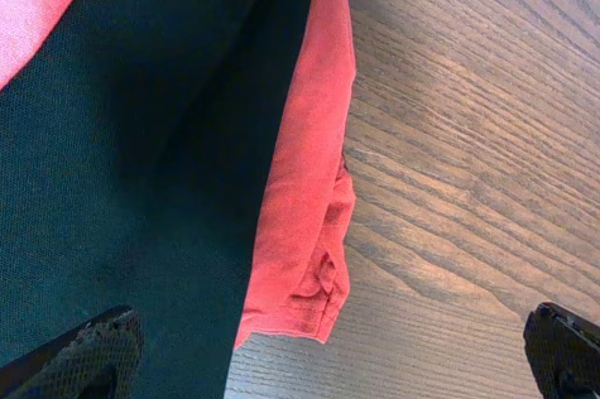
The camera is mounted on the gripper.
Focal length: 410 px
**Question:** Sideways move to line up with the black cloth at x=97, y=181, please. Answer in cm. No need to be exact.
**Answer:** That's 9 centimeters left.

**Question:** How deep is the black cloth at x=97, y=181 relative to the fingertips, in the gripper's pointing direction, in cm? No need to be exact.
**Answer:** 7 centimeters from the fingertips.

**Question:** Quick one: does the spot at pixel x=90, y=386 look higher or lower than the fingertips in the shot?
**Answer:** In the shot, the spot at pixel x=90, y=386 appears lower than the fingertips.

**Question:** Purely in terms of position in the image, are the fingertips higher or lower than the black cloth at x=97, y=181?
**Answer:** In the image, the fingertips appear lower than the black cloth at x=97, y=181.

